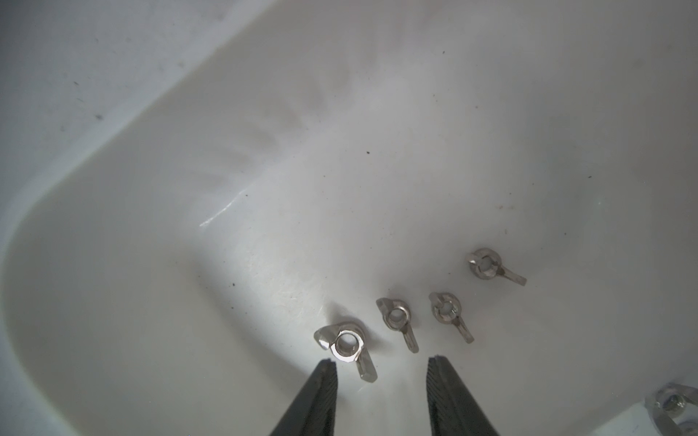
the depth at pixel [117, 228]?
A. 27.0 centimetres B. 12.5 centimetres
B
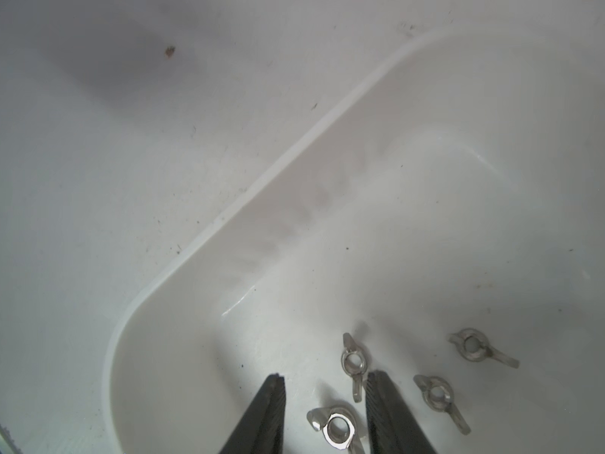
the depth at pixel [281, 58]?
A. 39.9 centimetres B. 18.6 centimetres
B
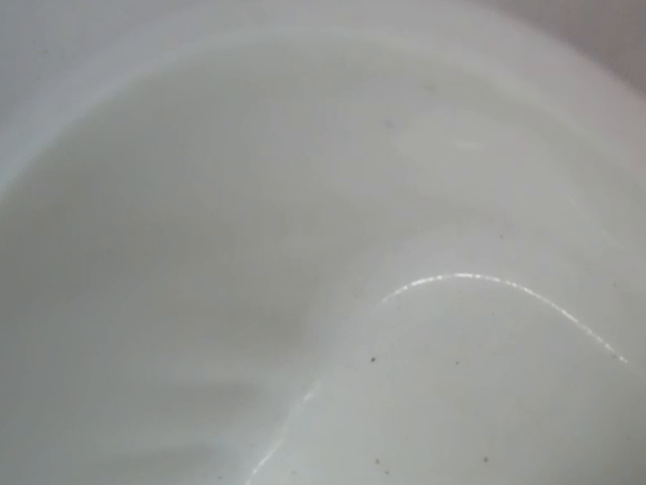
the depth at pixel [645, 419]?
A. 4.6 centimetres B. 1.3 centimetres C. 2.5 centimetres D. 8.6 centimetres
D
